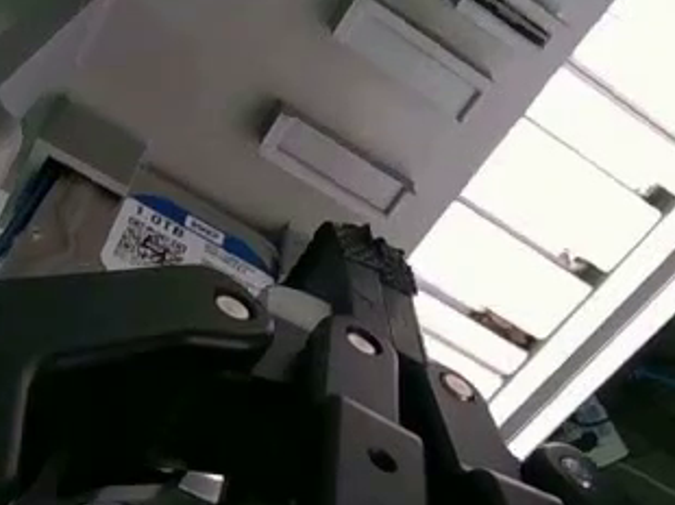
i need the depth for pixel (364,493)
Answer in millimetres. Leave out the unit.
85
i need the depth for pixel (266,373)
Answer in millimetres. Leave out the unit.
111
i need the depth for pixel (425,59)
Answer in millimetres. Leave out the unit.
299
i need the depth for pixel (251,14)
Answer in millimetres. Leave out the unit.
298
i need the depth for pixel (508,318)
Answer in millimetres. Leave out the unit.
367
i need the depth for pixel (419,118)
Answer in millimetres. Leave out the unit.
316
